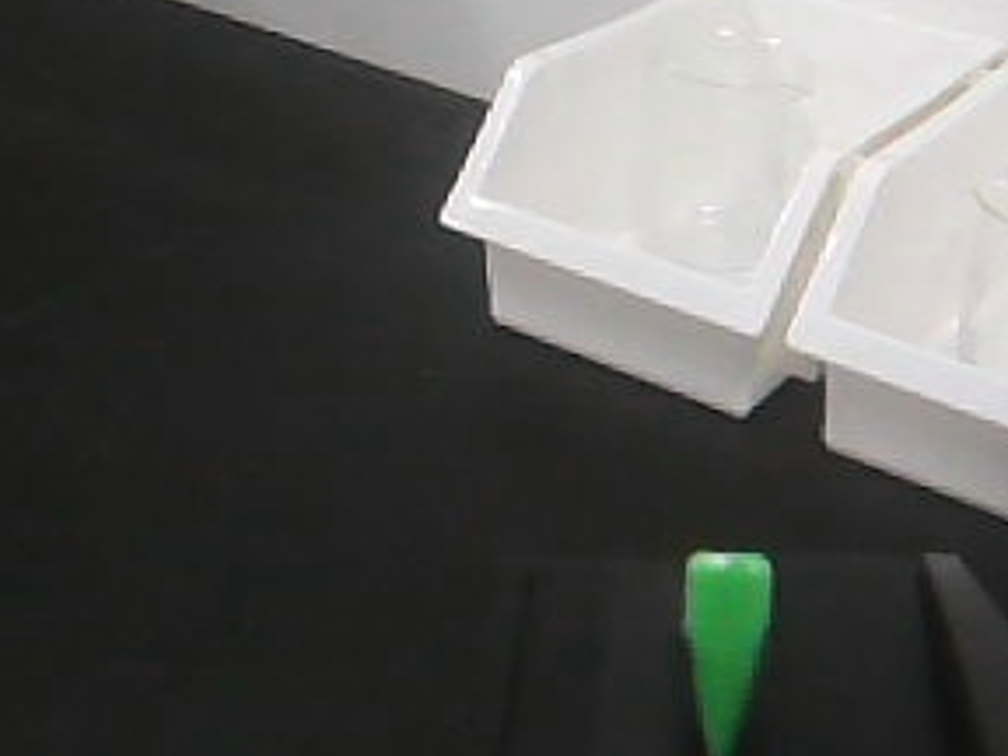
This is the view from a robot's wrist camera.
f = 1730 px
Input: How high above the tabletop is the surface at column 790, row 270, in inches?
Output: 3.0 inches
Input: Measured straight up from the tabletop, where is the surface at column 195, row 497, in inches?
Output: 0.0 inches
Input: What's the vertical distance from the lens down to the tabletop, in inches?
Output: 14.8 inches
